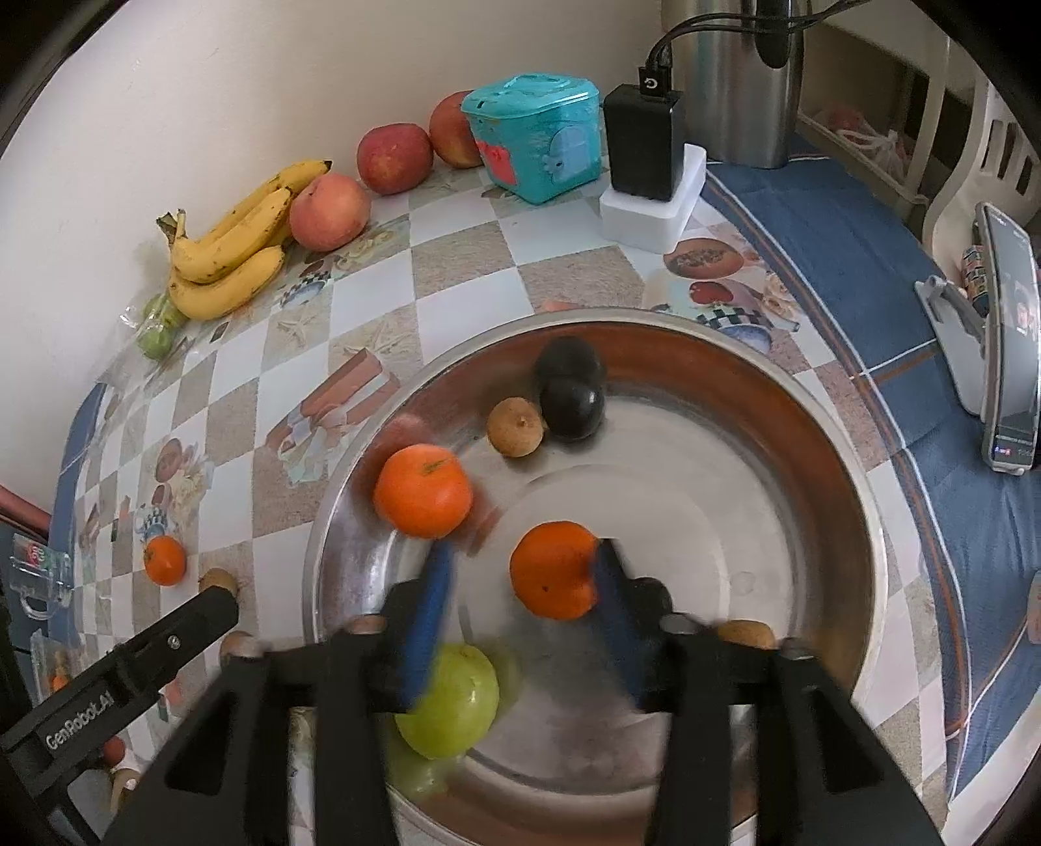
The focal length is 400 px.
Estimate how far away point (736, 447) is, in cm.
15.6
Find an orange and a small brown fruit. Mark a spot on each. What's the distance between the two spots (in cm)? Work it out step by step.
Orange: at (551, 576), depth ≈ 13.0 cm
Small brown fruit: at (514, 421), depth ≈ 16.5 cm
Offset in the image plane ≈ 5.6 cm
Depth offset = 16.5 − 13.0 = 3.5 cm
Straight-line distance = √(offset in the image plane² + depth offset²) = √(5.6² + 3.5²) = 6.6 cm
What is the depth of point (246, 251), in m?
0.267
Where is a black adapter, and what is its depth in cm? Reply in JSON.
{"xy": [641, 116], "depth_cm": 14.3}
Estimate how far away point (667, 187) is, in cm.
17.9
